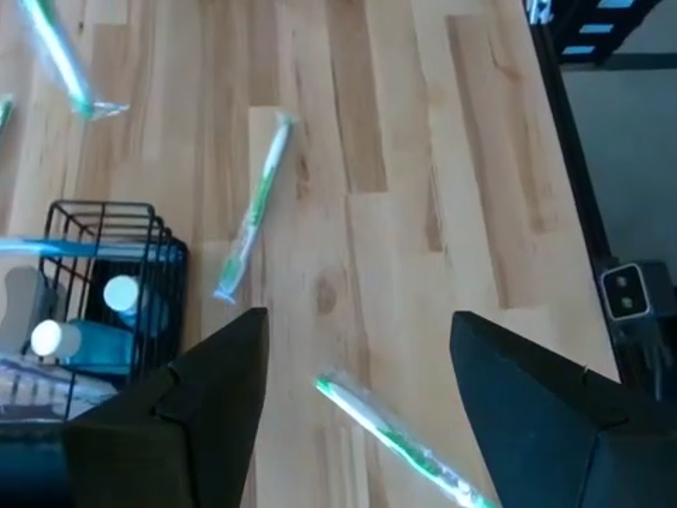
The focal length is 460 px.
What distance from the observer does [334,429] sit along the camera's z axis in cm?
37.0

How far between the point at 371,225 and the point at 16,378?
29.8 cm

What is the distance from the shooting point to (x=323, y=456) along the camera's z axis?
363 mm

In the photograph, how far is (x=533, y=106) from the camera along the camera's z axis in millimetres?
488

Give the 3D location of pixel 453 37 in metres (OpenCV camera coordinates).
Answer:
(0.126, -0.239, 0.510)

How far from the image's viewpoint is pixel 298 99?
469 mm

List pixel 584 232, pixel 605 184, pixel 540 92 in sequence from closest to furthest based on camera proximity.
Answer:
1. pixel 584 232
2. pixel 540 92
3. pixel 605 184

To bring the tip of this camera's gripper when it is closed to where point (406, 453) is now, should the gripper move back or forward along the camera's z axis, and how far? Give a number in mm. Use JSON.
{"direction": "forward", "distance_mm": 252}

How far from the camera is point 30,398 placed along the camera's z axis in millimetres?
268

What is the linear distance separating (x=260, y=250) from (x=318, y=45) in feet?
0.79

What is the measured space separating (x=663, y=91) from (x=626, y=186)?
17.18 inches

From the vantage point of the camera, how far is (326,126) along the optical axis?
46.1 centimetres

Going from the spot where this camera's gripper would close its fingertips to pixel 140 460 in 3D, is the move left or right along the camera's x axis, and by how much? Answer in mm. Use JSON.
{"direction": "left", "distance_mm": 25}

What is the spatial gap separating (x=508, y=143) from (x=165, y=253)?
13.68 inches

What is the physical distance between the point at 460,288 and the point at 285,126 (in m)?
0.23

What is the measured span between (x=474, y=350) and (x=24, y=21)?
59.6 cm

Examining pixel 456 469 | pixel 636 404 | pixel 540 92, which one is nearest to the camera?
pixel 636 404

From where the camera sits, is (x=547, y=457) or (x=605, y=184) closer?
(x=547, y=457)

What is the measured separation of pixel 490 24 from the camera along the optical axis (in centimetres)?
51.9

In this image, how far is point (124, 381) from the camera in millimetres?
347

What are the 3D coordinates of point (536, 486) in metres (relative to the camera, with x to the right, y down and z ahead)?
(0.032, 0.037, 0.074)

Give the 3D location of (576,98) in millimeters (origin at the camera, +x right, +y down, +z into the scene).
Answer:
(804, -529, 1583)

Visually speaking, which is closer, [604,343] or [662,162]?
[604,343]

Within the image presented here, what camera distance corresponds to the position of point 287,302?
0.40 m

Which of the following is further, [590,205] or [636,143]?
[636,143]

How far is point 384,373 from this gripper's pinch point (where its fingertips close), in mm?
291

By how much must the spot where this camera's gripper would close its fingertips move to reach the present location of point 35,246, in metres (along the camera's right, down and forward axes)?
(-0.200, -0.025, 0.174)
